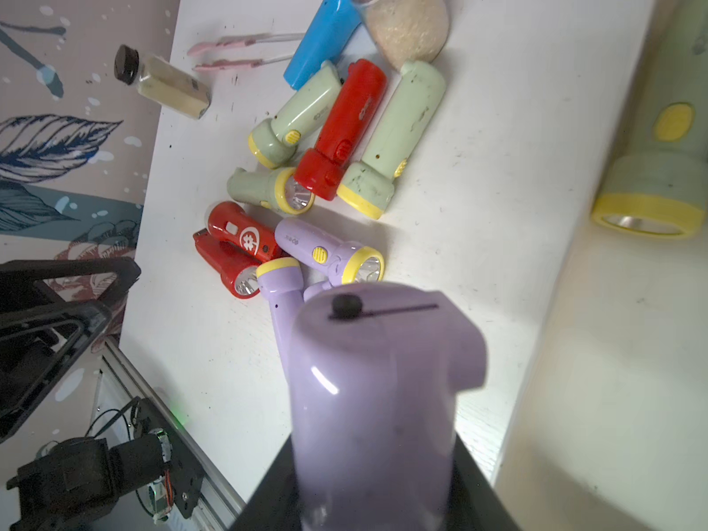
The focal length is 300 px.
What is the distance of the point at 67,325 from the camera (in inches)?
7.14

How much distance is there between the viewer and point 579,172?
192 mm

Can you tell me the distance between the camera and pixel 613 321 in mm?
176

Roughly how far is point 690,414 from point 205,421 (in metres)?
0.51

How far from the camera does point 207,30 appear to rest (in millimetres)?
494

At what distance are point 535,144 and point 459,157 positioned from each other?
0.06 m

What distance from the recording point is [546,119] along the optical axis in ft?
0.68

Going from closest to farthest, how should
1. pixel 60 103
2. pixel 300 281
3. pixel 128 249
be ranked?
pixel 300 281 → pixel 60 103 → pixel 128 249

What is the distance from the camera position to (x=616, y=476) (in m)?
0.17

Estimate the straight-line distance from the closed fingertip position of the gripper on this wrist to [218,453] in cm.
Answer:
41.7

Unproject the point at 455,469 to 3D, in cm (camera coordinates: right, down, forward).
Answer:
(2.5, 4.6, 7.1)

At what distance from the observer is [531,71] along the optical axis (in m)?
0.21

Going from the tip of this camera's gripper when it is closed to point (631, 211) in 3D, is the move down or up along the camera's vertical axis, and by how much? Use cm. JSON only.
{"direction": "up", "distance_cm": 7.6}

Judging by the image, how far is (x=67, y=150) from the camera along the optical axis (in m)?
0.55

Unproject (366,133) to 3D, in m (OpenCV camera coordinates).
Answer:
(0.013, -0.124, 0.298)

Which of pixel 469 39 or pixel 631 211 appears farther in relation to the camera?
pixel 469 39

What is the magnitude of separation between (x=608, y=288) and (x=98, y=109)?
0.78 m

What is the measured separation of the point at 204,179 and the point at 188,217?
0.220 ft

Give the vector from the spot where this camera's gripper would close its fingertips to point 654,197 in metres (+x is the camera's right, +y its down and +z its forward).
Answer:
(0.141, -0.081, 0.042)

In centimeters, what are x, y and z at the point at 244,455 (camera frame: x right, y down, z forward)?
(-13.6, 22.3, 38.6)

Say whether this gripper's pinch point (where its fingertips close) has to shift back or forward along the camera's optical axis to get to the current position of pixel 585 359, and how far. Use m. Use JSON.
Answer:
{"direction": "forward", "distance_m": 0.088}

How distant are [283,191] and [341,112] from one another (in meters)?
0.09

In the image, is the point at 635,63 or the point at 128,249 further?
the point at 128,249

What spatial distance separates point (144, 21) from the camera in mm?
577

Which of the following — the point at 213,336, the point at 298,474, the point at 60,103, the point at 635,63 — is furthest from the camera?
the point at 60,103

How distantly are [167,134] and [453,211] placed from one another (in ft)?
1.82

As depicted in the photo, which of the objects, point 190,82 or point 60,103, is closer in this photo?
point 190,82
